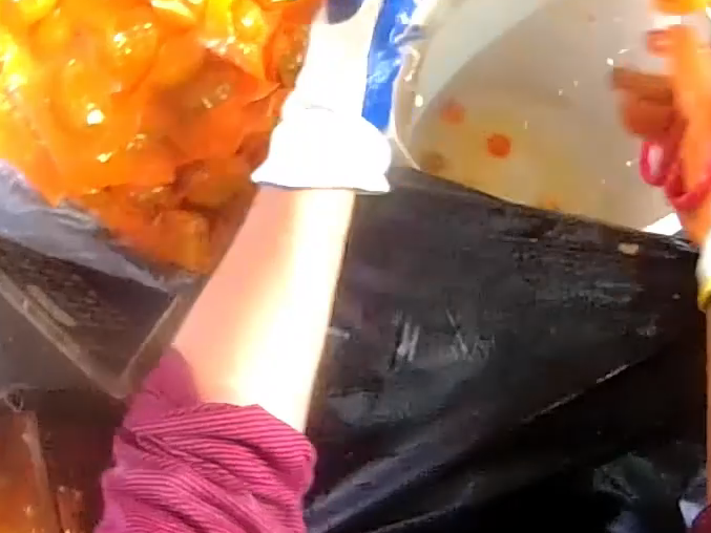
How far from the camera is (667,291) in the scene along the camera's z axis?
1.180 feet

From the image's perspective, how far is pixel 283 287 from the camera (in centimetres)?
32.7

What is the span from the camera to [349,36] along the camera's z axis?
34.4 centimetres

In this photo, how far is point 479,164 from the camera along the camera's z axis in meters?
0.815

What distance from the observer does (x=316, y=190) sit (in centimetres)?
33.9

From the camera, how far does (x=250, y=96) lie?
0.525 metres

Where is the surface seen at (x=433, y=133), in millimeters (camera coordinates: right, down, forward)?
(98, -168, 800)

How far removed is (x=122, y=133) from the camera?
0.519 meters

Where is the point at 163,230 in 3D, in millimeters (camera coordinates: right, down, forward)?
(-167, -32, 546)

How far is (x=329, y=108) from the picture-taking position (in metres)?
0.335

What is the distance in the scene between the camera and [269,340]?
320mm
